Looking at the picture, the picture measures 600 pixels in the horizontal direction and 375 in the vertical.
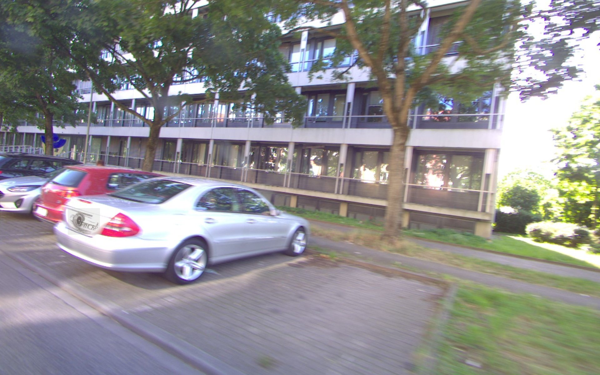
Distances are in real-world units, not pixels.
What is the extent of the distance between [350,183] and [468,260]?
12036mm

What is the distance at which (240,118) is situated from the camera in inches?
899

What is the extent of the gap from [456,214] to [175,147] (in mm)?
23721

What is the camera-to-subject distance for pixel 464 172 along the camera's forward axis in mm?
16414

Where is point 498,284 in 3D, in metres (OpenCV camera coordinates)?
(3.82, 1.65, 5.98)

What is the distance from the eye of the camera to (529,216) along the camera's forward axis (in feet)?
74.9

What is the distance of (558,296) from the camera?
5548 millimetres

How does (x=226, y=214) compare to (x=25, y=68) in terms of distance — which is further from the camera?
(x=25, y=68)

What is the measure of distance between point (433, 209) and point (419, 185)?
1392 millimetres

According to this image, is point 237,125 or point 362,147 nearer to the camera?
point 362,147

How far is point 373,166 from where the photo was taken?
19.0 metres

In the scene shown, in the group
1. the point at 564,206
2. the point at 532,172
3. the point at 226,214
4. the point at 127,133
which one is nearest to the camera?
the point at 226,214

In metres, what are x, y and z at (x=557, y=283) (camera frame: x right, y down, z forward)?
(5.34, 1.75, 6.44)

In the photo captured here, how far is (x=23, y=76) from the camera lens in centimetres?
1456

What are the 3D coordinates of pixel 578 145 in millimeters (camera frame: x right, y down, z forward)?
(12591, -2192, 14018)

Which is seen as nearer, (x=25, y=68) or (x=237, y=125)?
(x=25, y=68)

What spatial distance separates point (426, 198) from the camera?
55.6ft

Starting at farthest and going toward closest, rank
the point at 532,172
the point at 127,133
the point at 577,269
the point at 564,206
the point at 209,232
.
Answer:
the point at 532,172
the point at 127,133
the point at 564,206
the point at 577,269
the point at 209,232

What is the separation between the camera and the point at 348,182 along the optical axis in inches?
760

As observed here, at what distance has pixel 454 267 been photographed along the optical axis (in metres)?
6.99

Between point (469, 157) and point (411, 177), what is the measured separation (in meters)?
3.02

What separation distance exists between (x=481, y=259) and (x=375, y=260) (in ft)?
10.3

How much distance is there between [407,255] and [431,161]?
1115cm
